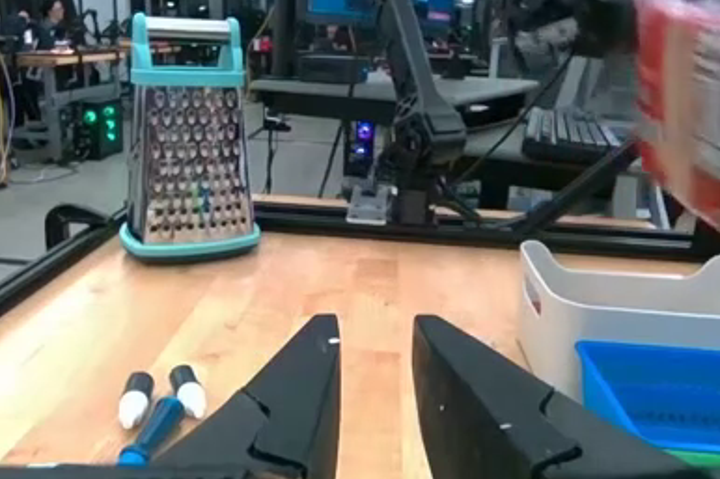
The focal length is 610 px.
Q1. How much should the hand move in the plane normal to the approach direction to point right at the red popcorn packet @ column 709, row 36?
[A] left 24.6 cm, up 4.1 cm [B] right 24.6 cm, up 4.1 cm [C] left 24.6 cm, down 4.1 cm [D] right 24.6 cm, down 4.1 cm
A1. B

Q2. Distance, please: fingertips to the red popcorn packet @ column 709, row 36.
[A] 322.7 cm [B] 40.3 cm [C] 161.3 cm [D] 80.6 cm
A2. B

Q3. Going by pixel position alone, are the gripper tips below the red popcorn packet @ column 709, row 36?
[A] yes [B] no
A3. A

